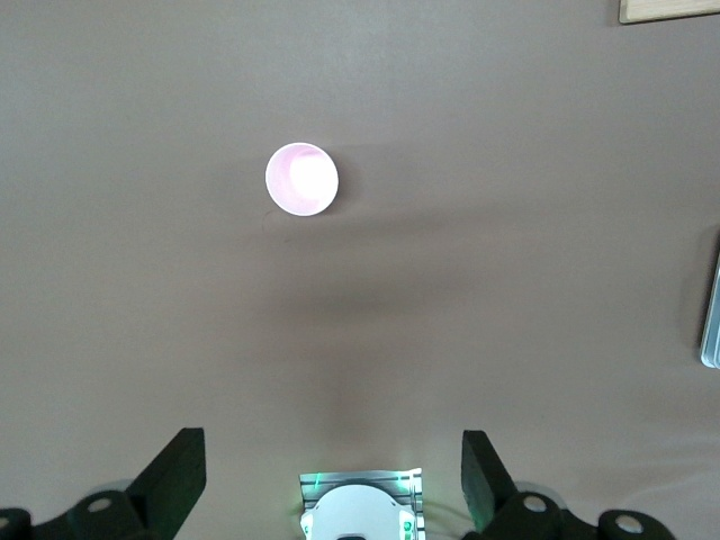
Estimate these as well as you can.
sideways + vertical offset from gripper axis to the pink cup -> Left 65 millimetres / up 151 millimetres.
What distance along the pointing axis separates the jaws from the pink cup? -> 369 millimetres.
